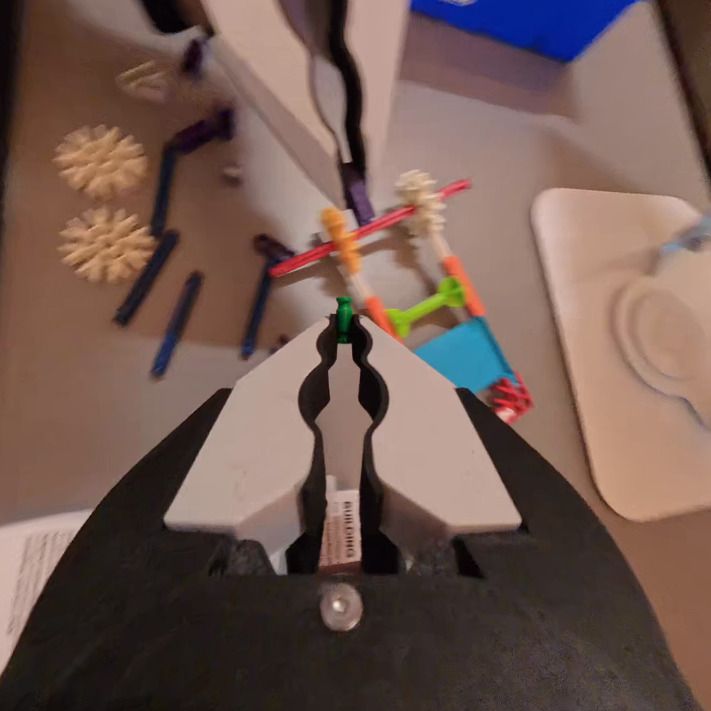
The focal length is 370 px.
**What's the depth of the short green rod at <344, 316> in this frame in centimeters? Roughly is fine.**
about 13 cm

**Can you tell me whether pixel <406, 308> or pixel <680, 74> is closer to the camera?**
pixel <406, 308>

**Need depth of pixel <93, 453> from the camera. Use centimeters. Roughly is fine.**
about 16 cm

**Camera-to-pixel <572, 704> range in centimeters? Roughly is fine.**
about 4 cm

